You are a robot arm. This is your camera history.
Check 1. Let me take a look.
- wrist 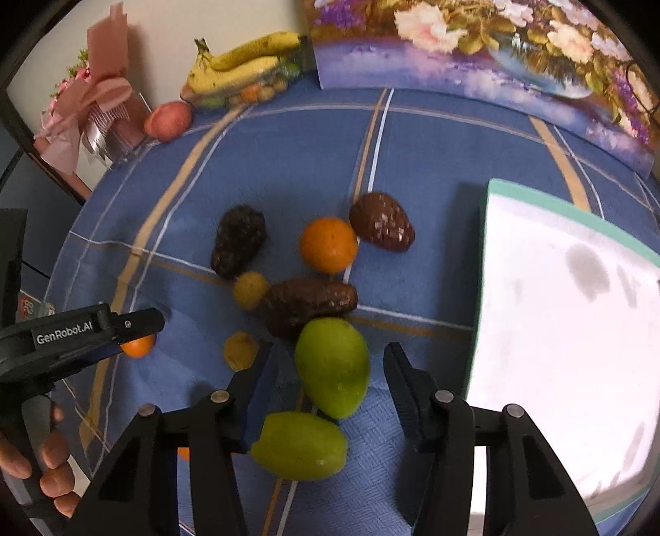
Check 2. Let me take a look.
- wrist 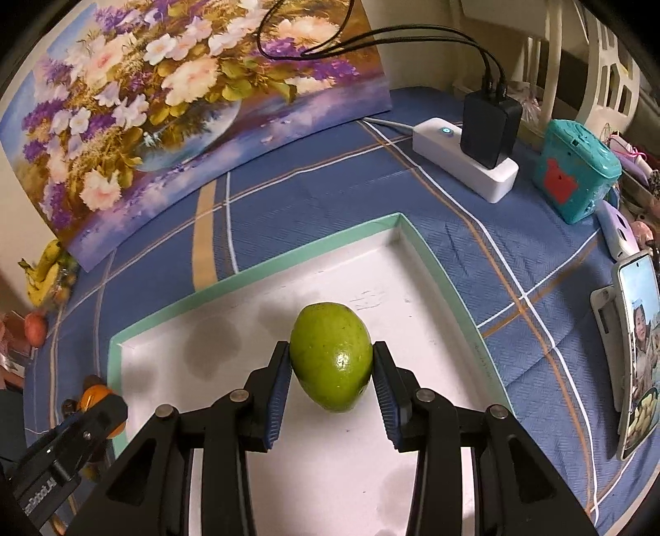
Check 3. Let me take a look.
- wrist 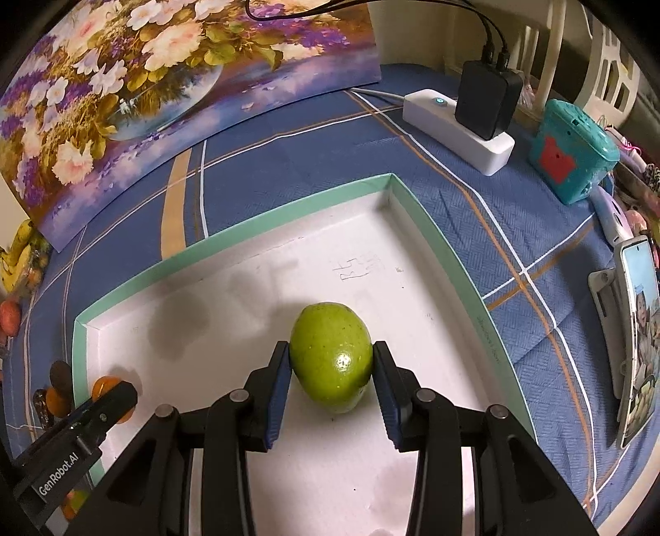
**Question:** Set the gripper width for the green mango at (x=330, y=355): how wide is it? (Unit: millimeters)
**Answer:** 36 mm

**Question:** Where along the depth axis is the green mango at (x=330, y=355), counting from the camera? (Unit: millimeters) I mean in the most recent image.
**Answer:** 100 mm

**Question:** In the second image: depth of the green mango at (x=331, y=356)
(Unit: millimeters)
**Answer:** 100 mm

